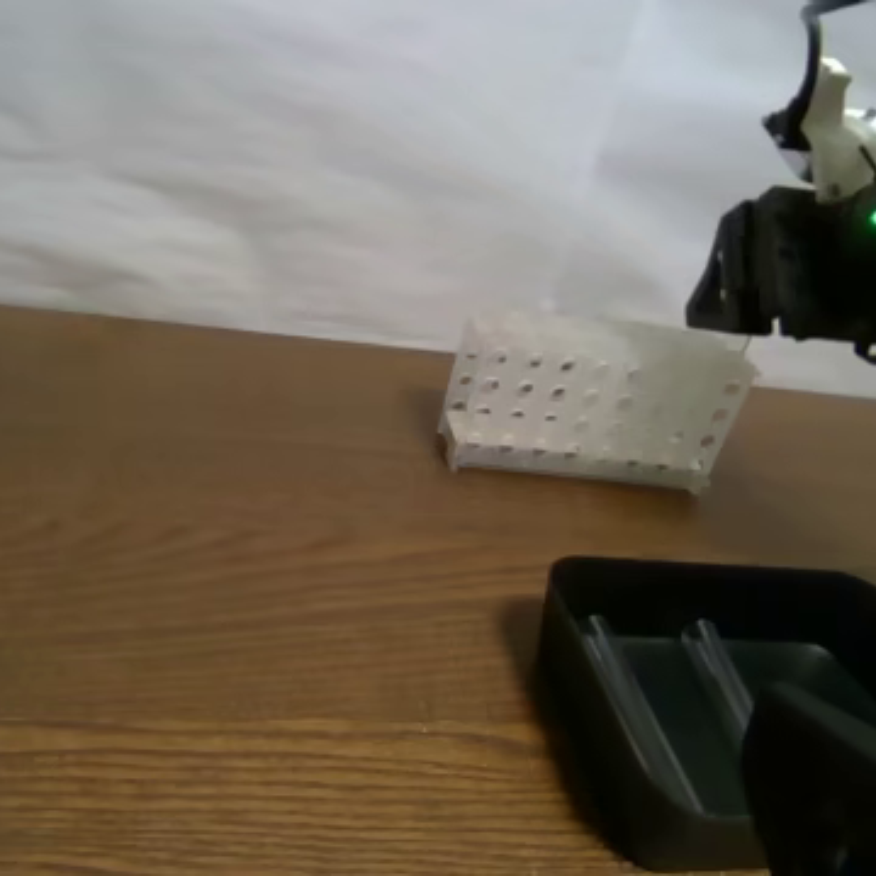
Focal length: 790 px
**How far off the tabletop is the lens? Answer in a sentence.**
The lens's height over the tabletop is 25.5 cm.

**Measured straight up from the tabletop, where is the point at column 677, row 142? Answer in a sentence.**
The point at column 677, row 142 is 19.3 cm above the tabletop.

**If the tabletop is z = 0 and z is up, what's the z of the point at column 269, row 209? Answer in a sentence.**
Measured up from the tabletop, the point at column 269, row 209 is at 9.8 cm.

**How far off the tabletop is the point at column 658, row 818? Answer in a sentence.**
The point at column 658, row 818 is 3.0 cm above the tabletop.

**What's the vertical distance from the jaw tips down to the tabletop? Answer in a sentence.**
The fingertips are 17.7 cm off the tabletop.

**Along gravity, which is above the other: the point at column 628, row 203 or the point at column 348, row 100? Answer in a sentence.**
Of the point at column 628, row 203 and the point at column 348, row 100, the point at column 348, row 100 is higher.

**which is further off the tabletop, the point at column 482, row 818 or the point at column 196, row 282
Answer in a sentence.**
Of the point at column 482, row 818 and the point at column 196, row 282, the point at column 196, row 282 is higher.

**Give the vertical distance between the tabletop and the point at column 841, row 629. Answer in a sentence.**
Relative to the tabletop, the height of the point at column 841, row 629 is 2.1 cm.

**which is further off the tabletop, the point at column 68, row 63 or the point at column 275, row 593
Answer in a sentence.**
Of the point at column 68, row 63 and the point at column 275, row 593, the point at column 68, row 63 is higher.

